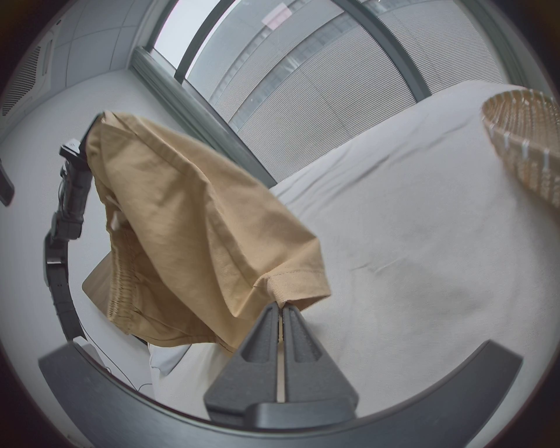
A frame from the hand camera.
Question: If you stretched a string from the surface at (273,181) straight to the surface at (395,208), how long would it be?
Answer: 49.7 inches

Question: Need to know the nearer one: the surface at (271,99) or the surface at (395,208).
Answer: The surface at (395,208)

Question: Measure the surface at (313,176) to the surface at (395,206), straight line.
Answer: 20.8 inches

